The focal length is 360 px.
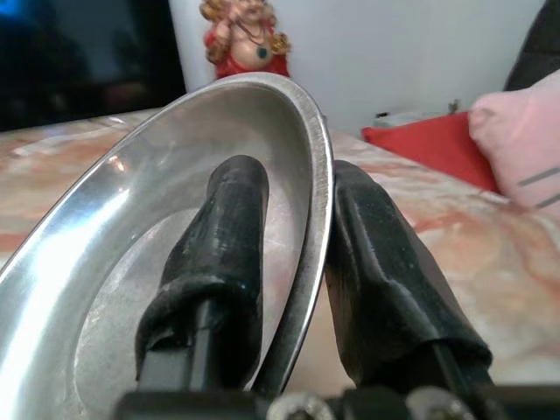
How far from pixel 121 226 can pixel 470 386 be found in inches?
7.26

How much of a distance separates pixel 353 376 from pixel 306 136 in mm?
60

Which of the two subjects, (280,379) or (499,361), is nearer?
(280,379)

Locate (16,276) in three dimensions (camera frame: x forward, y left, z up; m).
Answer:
(0.179, 0.134, -0.037)

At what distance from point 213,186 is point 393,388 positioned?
0.057m

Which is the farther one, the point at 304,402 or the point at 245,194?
the point at 245,194

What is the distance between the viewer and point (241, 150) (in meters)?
0.168

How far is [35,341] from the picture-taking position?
0.544ft

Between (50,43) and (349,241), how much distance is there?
3.785 feet

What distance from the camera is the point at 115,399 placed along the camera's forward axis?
13.5 centimetres

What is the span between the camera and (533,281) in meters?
0.248

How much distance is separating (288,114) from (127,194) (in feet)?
0.406

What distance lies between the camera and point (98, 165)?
0.676 ft

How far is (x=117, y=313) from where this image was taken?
0.543ft

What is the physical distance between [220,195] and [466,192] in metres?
0.379

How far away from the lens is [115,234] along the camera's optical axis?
19.7 cm

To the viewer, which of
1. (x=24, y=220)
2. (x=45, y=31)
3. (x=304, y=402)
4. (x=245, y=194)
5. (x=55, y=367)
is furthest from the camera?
(x=45, y=31)

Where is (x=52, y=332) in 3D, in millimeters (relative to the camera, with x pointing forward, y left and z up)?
(169, 109, -61)

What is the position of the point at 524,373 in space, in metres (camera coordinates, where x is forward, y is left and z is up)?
(0.184, -0.129, -0.088)

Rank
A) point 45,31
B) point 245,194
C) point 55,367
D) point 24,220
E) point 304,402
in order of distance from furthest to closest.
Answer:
point 45,31 → point 24,220 → point 55,367 → point 245,194 → point 304,402

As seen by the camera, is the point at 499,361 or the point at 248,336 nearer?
the point at 248,336

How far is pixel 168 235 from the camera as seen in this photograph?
0.602 feet

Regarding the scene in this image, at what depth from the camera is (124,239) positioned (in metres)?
0.194
